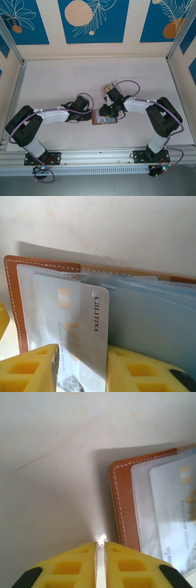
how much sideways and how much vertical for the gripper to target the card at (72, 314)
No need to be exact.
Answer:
6mm left, 23mm up.
